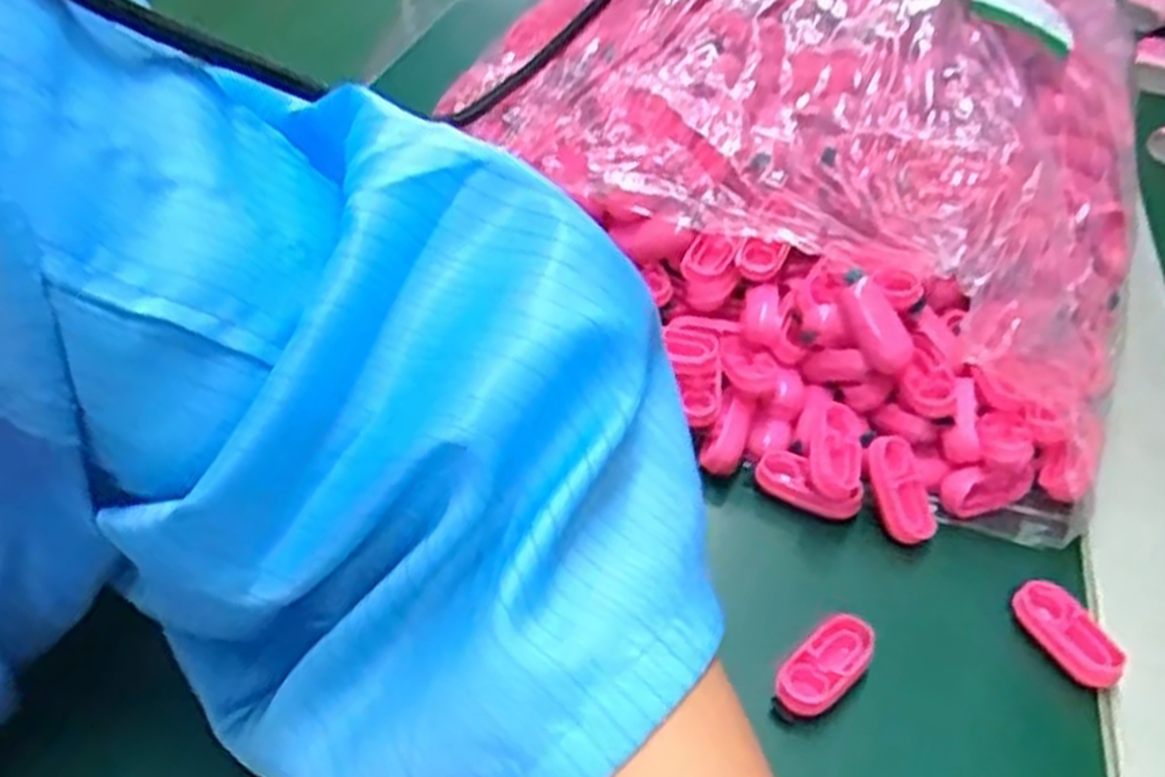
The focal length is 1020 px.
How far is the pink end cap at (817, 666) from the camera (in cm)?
28.1
